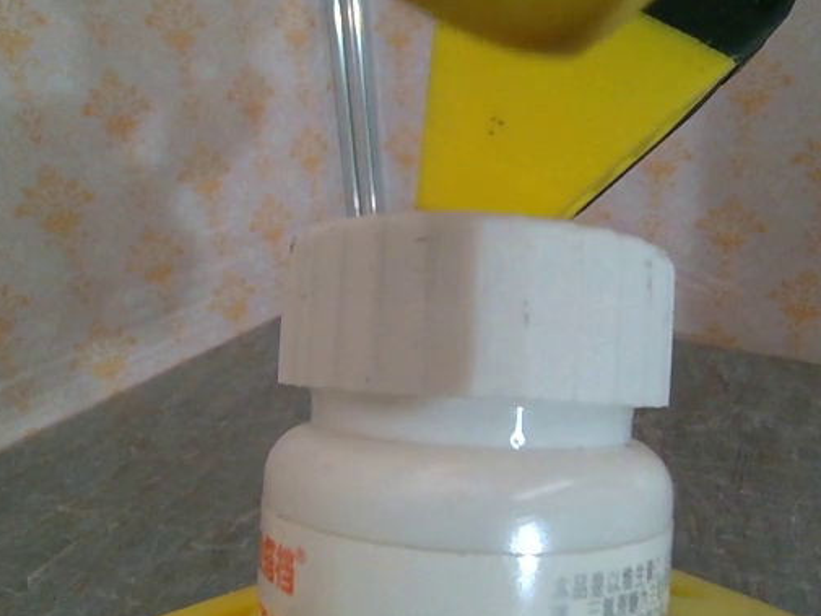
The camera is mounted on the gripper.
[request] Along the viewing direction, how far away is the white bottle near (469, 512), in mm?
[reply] 50
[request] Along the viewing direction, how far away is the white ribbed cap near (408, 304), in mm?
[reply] 52
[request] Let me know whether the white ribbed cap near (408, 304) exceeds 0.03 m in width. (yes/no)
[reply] no
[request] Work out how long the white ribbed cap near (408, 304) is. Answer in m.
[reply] 0.038
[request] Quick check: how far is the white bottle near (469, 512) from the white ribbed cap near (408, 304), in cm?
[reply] 1.7
